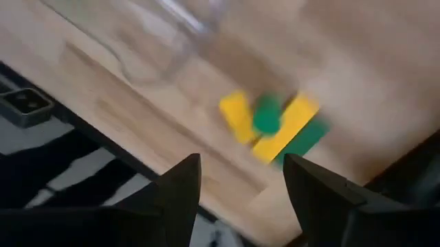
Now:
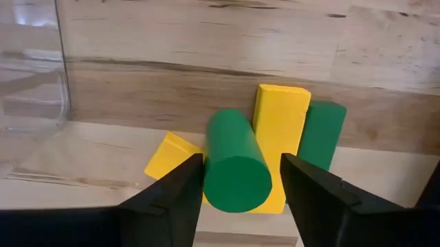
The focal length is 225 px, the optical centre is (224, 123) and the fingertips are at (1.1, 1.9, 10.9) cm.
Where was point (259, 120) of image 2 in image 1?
[284, 111]
